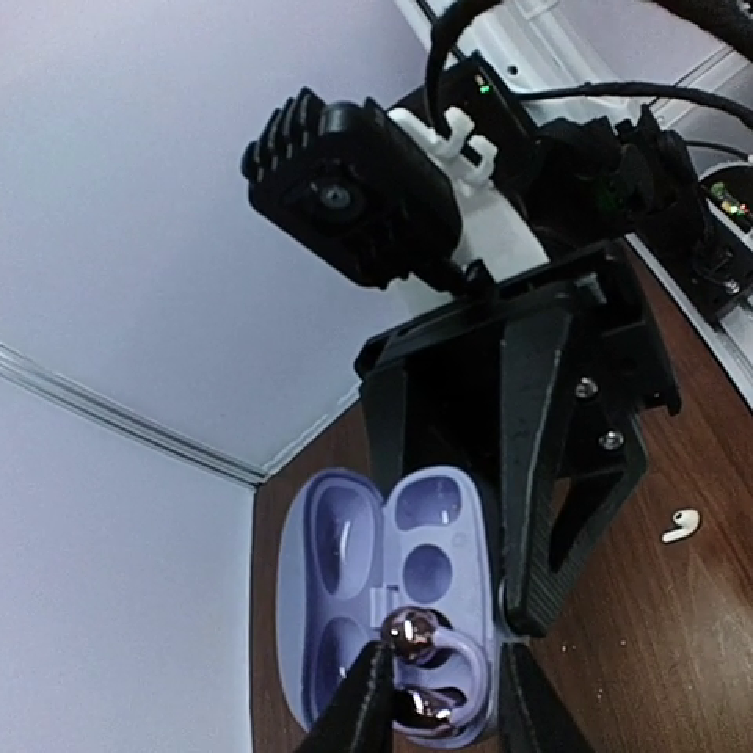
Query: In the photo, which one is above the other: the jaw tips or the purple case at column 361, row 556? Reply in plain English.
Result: The purple case at column 361, row 556 appears above the jaw tips in the photo.
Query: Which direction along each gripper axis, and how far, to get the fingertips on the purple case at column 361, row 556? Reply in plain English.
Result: 0.8 in to the left, 0.2 in up and 1.1 in forward from the fingertips.
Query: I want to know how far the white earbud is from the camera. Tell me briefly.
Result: Depth: 13.2 in.
